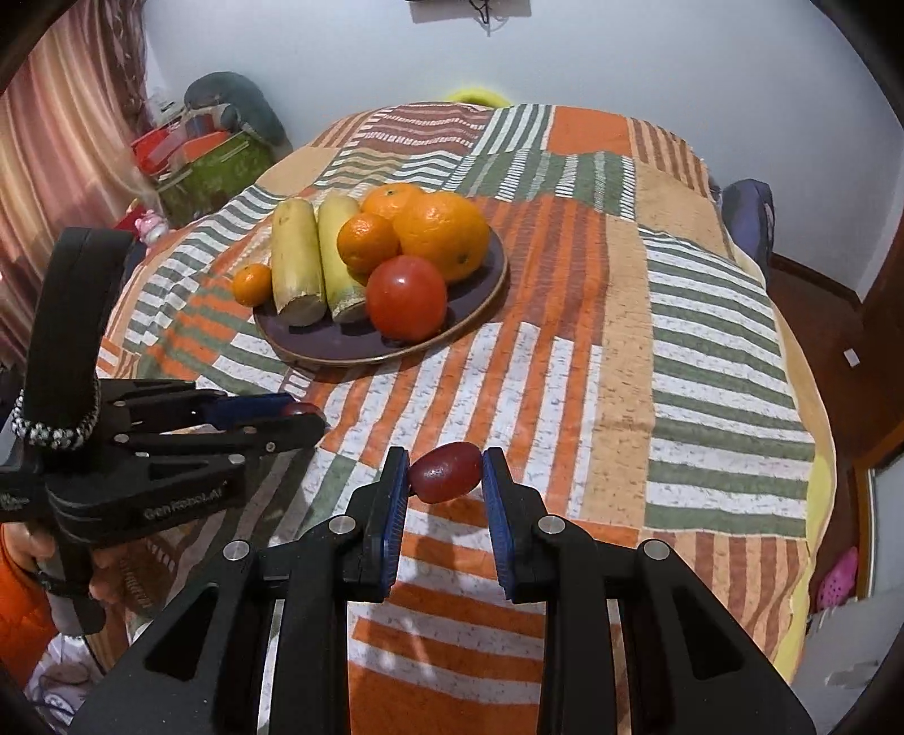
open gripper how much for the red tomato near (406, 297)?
Approximately 0.046 metres.
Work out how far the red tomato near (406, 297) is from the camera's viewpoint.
It's roughly 0.180 metres from the lens.
